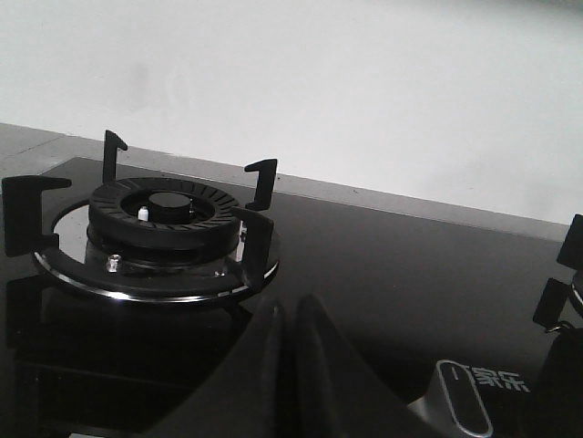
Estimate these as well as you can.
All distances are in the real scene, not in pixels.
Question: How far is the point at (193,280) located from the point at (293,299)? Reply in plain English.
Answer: approx 6.9 centimeters

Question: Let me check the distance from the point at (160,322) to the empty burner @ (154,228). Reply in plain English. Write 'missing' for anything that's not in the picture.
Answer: 6.2 centimeters

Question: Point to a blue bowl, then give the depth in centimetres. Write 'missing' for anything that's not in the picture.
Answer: missing

